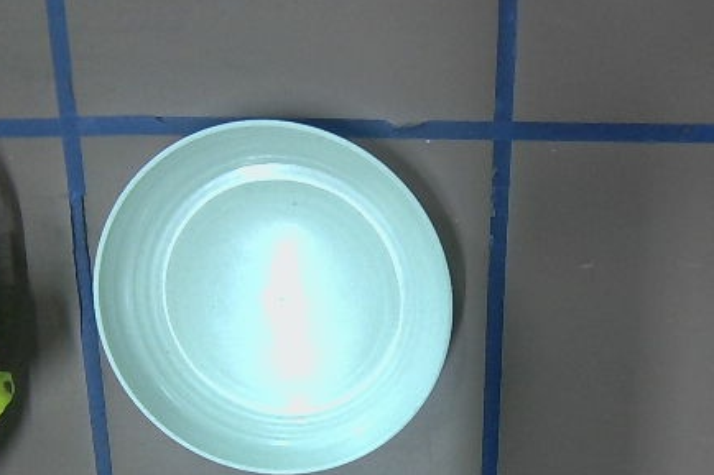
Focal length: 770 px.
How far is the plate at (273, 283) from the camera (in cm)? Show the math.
Actual size ≈ 19.7 cm
Edge pixels: (94, 297), (451, 297)
Size in pixels = 451 - 94 = 357 px
Depth = focal length * actual size / size in pixels = 770 * 19.7 / 357 = 42.5 cm
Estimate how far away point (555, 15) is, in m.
0.402
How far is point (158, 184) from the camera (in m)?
0.410
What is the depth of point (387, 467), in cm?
47.4
